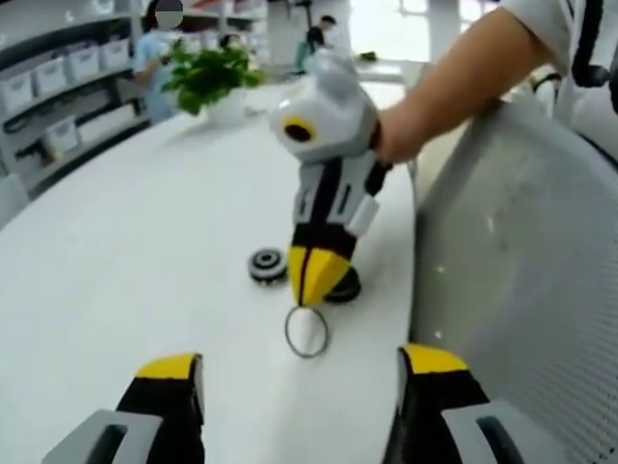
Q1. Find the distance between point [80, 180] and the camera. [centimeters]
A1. It's roughly 65.1 centimeters from the lens.

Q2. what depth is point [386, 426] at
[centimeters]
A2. Point [386, 426] sits about 15.0 centimeters away.

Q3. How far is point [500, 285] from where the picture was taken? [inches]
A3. I'd estimate 7.6 inches.

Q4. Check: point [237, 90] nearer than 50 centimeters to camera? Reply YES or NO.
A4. NO

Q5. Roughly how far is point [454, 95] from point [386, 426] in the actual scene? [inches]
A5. Best guess: 12.0 inches.

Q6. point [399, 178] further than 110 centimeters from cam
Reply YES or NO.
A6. NO

